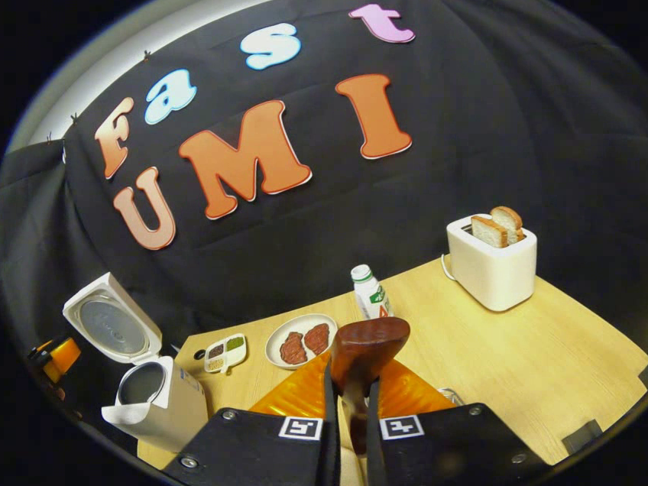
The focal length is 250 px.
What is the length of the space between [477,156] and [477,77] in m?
0.342

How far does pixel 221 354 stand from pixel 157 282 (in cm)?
57.2

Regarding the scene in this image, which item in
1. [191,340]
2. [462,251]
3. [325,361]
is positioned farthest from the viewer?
[191,340]

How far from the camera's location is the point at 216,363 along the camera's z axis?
0.605 meters

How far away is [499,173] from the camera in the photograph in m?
0.633

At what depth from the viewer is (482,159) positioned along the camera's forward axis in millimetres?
624

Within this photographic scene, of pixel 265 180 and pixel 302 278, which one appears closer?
pixel 265 180

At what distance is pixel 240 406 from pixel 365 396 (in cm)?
51.4

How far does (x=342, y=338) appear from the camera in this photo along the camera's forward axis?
87mm

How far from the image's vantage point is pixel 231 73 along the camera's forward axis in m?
0.561

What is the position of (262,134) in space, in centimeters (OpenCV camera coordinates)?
(-18.8, -36.0, 64.0)

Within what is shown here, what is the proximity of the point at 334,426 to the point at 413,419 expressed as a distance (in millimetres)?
29

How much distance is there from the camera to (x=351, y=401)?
99 millimetres

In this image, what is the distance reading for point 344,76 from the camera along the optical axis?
564mm

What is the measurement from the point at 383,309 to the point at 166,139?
0.890 m

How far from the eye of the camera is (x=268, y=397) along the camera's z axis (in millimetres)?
85

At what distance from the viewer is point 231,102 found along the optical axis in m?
0.602

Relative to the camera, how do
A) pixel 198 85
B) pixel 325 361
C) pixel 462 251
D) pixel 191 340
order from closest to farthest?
pixel 325 361 < pixel 462 251 < pixel 198 85 < pixel 191 340

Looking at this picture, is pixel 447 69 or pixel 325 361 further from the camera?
pixel 447 69

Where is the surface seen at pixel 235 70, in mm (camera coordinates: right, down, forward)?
(-303, -620, 557)

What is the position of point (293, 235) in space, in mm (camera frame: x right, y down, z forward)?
(-95, -26, 765)

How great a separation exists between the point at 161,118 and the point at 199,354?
94.9 centimetres

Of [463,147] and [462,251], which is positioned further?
[463,147]
